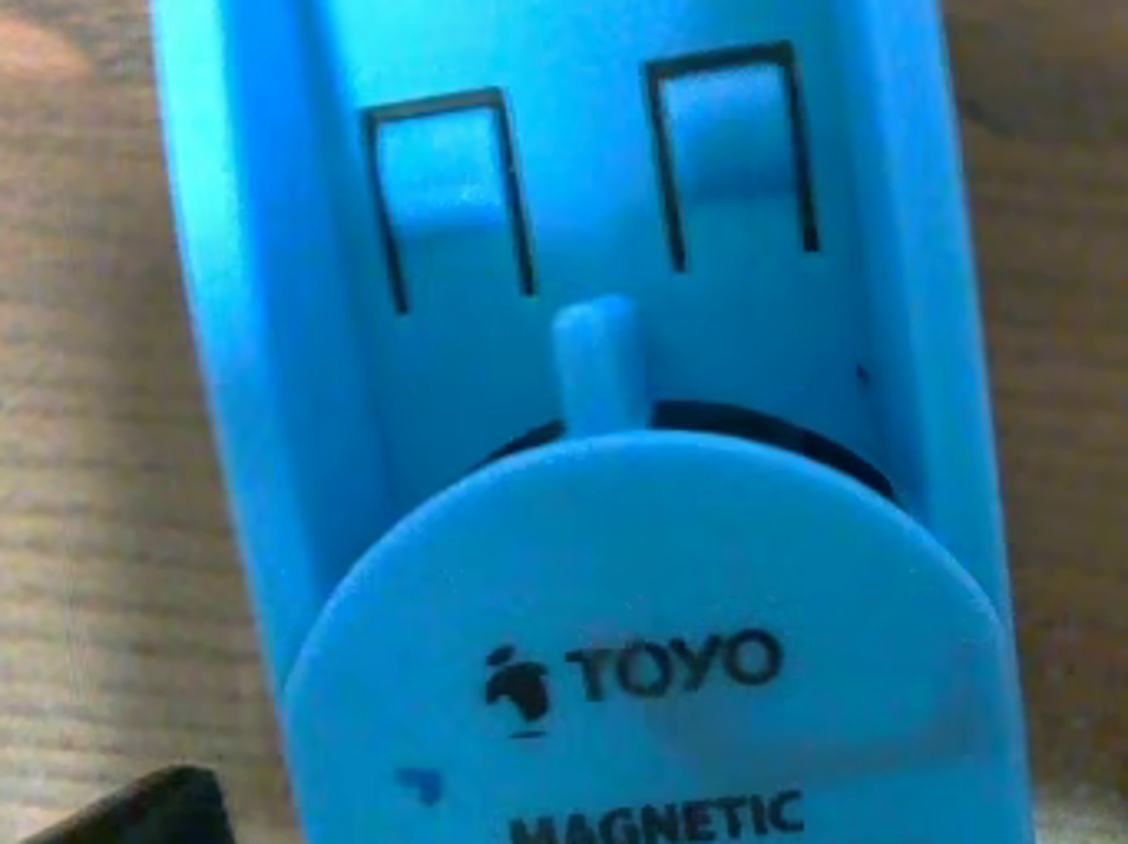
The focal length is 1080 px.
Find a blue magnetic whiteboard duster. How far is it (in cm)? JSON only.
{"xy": [570, 167], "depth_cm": 8.3}
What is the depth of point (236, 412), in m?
0.070
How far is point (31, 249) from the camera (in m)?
0.096
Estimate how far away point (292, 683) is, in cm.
7.1
